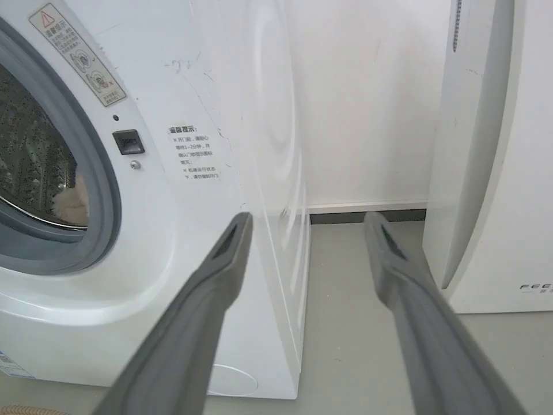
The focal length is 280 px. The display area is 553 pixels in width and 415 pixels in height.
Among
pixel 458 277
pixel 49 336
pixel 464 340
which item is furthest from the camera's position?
pixel 458 277

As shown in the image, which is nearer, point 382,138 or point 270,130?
point 270,130

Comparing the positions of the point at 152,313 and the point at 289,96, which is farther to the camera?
the point at 289,96

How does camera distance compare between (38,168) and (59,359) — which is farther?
(38,168)

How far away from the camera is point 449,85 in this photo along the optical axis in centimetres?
45.1

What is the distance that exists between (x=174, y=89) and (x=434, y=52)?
61.2 cm

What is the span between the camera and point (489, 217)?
40.0 centimetres

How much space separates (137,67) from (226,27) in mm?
78

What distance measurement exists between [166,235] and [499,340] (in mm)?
629

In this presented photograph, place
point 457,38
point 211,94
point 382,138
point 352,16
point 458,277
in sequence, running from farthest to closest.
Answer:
point 382,138, point 352,16, point 458,277, point 457,38, point 211,94

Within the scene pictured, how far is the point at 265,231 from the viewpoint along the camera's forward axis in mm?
318

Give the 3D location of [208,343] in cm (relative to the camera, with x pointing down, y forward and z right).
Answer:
(3.4, 7.1, -1.7)

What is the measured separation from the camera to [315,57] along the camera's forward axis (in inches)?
24.99

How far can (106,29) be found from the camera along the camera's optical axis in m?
0.197

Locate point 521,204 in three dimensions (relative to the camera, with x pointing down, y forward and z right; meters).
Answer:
(-0.004, 0.377, 0.357)

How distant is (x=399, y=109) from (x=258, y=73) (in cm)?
47.1

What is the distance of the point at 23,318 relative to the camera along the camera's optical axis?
1.443 feet

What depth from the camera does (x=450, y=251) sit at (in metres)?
0.511

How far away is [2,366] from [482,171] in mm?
956

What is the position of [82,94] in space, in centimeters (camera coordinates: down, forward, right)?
(-9.5, 24.8, -16.3)

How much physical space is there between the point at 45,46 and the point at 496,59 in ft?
1.543

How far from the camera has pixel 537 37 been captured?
0.270 meters

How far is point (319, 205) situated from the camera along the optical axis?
2.869ft
